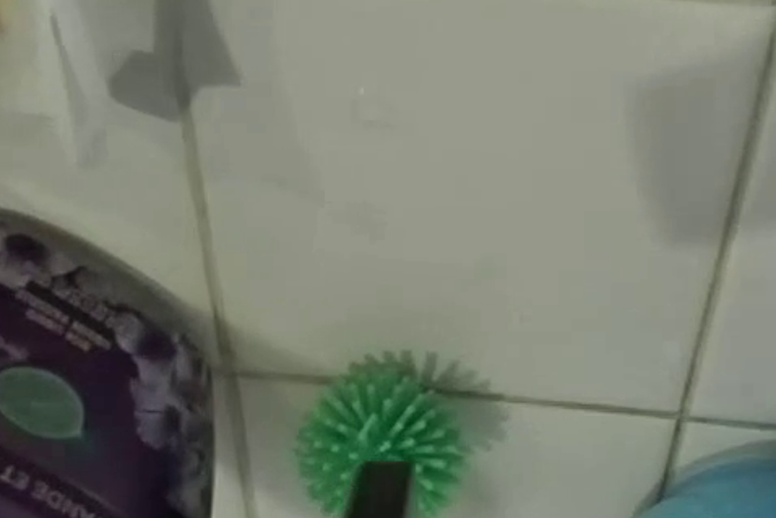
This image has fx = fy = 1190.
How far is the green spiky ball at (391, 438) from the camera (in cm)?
26.7
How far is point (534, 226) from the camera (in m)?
0.247
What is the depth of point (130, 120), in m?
0.236
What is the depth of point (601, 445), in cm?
29.5
